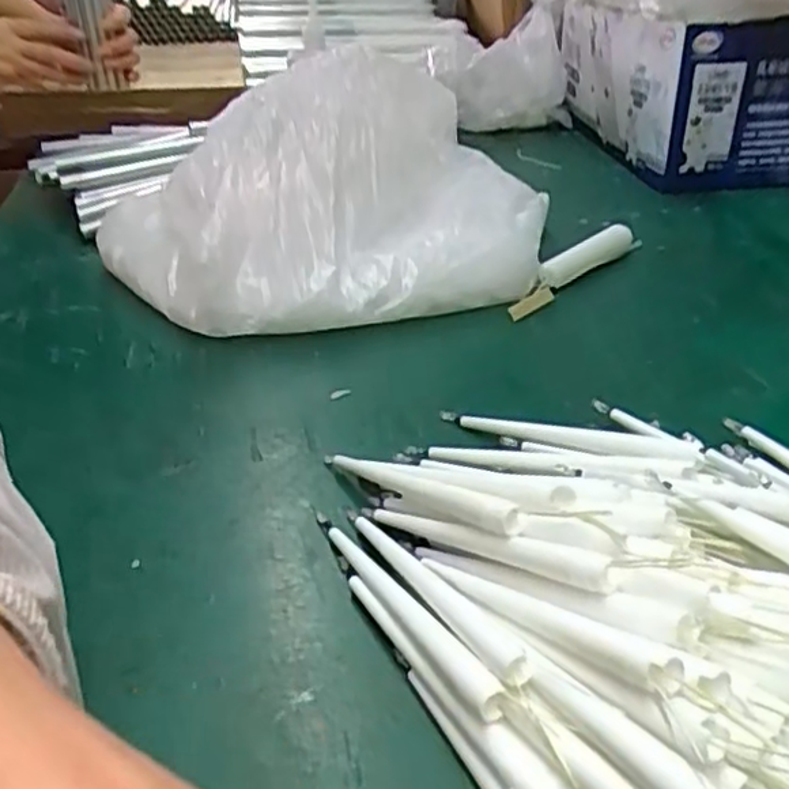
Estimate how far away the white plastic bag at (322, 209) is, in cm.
54.7
